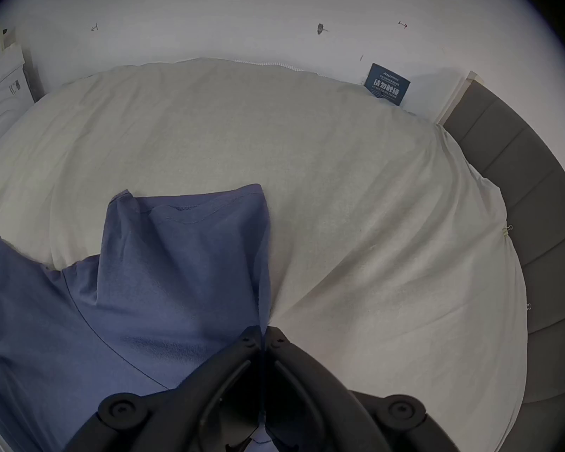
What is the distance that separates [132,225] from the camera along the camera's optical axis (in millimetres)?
148

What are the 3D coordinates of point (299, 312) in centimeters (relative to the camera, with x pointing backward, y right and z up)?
(-15.1, 1.5, -6.9)

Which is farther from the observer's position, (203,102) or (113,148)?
(203,102)

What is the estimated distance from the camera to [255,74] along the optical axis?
446mm

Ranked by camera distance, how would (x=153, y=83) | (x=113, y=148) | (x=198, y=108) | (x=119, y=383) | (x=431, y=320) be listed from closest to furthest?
1. (x=119, y=383)
2. (x=431, y=320)
3. (x=113, y=148)
4. (x=198, y=108)
5. (x=153, y=83)

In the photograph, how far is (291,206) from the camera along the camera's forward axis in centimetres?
20.7

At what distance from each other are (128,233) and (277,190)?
6.15 inches

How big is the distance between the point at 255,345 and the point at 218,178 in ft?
0.589

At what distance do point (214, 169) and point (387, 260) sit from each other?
0.215m

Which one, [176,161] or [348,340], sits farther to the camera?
[176,161]

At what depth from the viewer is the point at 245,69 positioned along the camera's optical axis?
1.539ft

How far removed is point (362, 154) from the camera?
0.294m

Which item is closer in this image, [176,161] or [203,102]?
[176,161]

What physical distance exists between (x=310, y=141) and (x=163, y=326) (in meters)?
0.289

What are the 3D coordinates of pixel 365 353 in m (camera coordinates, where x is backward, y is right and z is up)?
(-0.143, 0.075, -0.109)

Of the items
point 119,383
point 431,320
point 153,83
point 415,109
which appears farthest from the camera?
point 415,109

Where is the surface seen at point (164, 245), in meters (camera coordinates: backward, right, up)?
(-0.154, -0.103, -0.016)

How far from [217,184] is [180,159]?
6.7 cm

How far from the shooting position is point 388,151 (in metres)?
0.324

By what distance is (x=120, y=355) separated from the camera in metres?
0.098

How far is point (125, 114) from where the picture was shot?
26.1 centimetres

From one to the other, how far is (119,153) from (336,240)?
11.88 inches

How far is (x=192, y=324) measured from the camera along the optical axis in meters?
0.123
